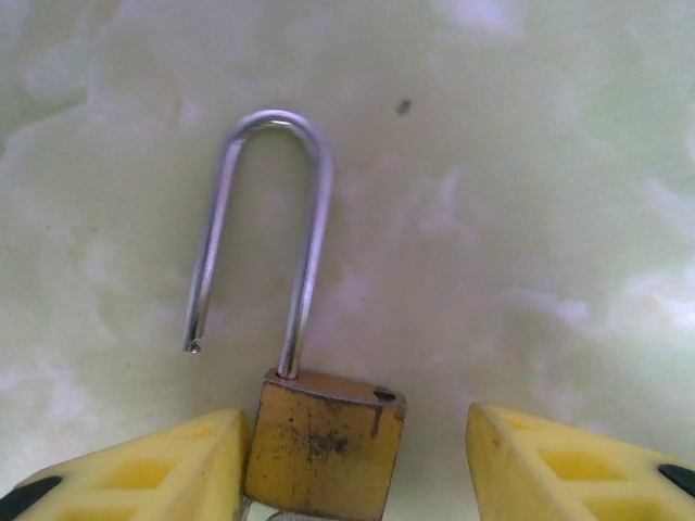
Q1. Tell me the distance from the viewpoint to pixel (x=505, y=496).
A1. 0.071 metres, roughly.

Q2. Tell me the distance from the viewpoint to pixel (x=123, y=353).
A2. 0.095 metres, roughly.

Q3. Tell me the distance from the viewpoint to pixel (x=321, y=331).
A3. 0.094 metres, roughly.

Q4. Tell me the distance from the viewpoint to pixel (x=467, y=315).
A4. 0.094 metres, roughly.

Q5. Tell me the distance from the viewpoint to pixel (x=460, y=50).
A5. 0.088 metres, roughly.

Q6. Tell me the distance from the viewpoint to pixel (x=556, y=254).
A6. 0.092 metres, roughly.

